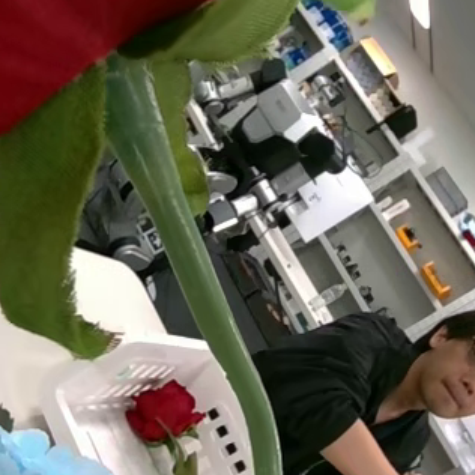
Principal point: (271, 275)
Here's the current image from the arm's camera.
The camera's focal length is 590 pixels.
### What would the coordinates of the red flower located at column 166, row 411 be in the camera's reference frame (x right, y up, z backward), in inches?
[-4.9, -6.3, -27.2]

